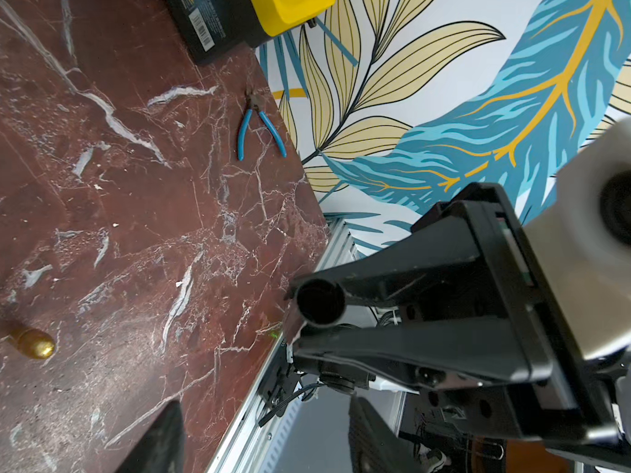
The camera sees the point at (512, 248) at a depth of 14.6 centimetres.
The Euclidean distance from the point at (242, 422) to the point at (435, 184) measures 51.0 centimetres.
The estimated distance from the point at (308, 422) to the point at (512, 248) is 53.1 centimetres.
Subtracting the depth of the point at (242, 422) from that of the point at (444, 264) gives -29.6 centimetres.
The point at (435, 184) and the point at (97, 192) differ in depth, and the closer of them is the point at (97, 192).
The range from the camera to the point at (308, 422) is 56.4 centimetres.
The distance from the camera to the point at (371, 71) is 54.0 centimetres.
